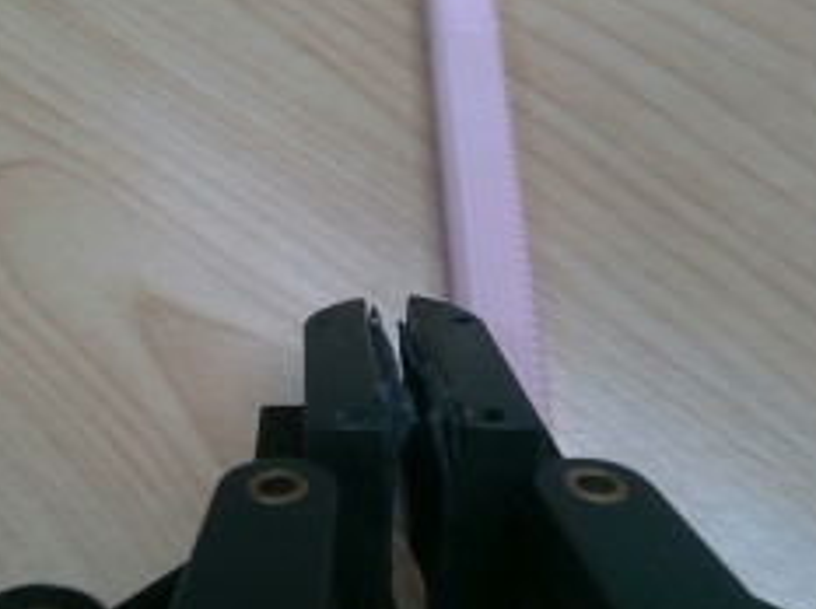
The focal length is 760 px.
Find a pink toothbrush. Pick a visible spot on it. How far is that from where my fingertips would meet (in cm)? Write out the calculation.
Where the fingertips would meet: pixel (381, 362), depth ≈ 11.2 cm
Pink toothbrush: pixel (474, 120), depth ≈ 13.5 cm
Forward = object depth - fingertip depth = 13.5 - 11.2 = 2.3 cm
Right of the fingertips ≈ 1.8 cm
Down from the fingertips ≈ -4.1 cm
Distance = √(forward² + right² + down²) = √(2.3² + 1.8² + (-4.1)²) = 5.0 cm
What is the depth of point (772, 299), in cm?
11.6
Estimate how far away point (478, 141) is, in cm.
13.3
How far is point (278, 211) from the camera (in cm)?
13.2
